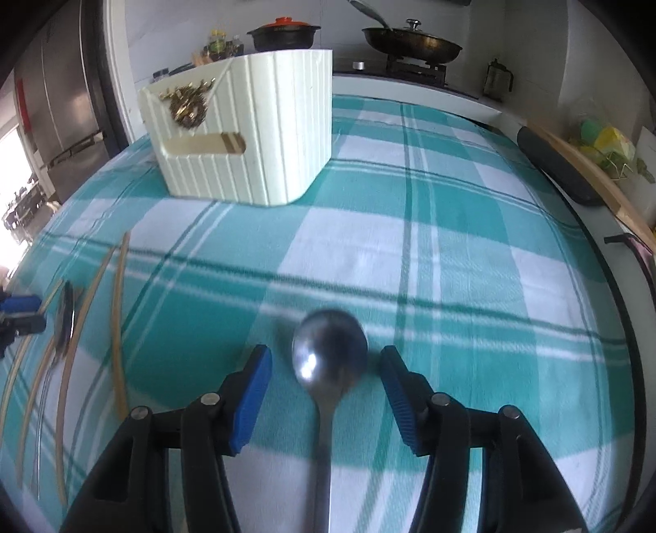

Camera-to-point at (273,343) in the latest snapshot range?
Roughly 12.8 centimetres

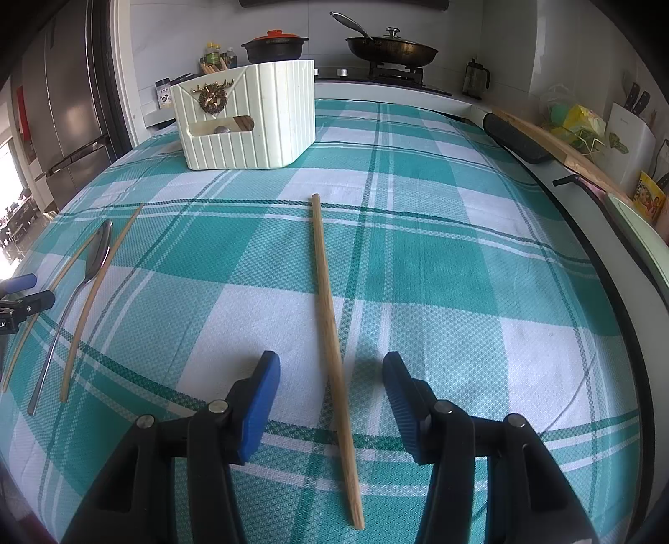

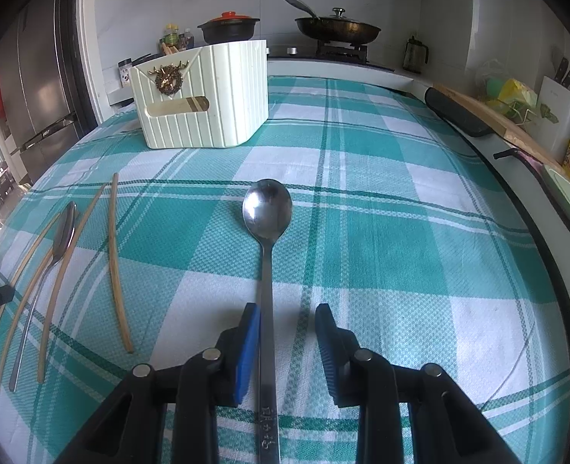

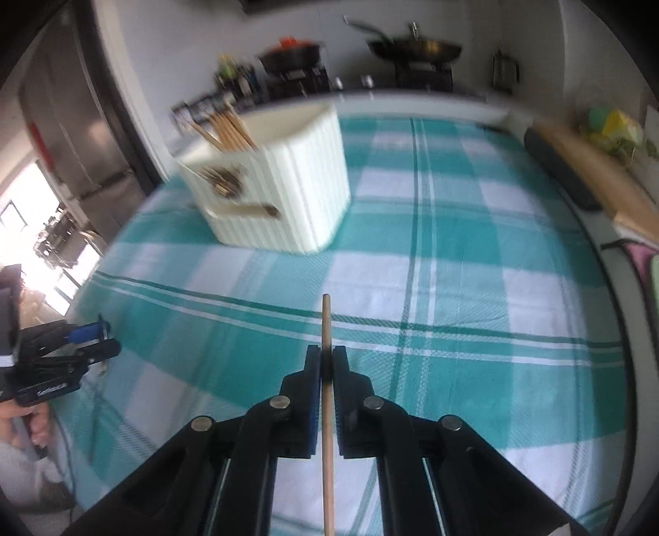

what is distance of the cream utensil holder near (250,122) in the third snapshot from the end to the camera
Roughly 21.8 centimetres

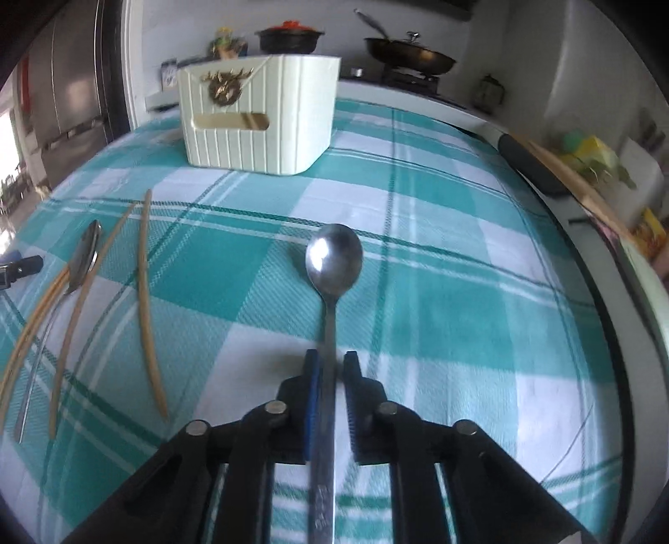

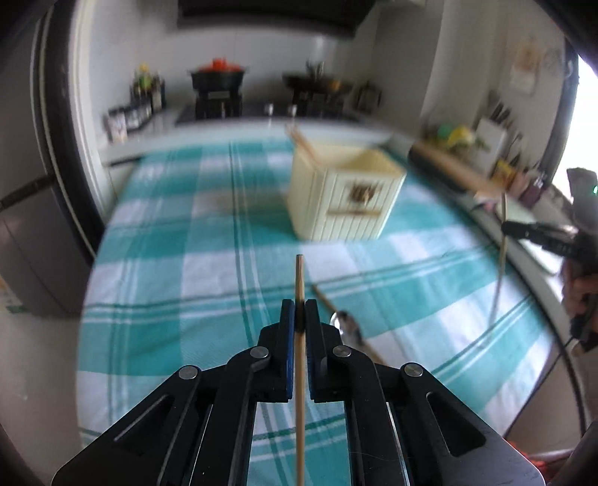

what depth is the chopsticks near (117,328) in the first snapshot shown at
Roughly 12.7 centimetres

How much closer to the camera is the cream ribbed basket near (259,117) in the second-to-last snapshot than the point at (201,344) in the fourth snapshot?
3.2 centimetres

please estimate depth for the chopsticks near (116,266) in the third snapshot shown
Roughly 14.2 centimetres

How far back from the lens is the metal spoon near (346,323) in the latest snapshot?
Roughly 24.9 centimetres

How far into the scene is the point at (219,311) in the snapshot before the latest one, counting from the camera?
Roughly 13.9 centimetres

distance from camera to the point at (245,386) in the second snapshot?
Roughly 8.9 centimetres

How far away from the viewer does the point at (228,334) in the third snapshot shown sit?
Roughly 8.7 centimetres

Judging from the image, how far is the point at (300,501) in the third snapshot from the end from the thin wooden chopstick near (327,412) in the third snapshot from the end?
Roughly 9.6 centimetres

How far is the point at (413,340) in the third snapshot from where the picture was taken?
Roughly 10.8 centimetres

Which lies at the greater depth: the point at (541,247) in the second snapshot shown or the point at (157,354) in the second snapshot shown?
The point at (541,247) in the second snapshot shown

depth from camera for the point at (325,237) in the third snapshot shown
Roughly 16.1 centimetres

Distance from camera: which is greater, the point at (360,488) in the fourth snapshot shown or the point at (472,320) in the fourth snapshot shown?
The point at (472,320) in the fourth snapshot shown

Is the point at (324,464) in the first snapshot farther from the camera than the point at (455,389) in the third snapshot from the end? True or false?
False

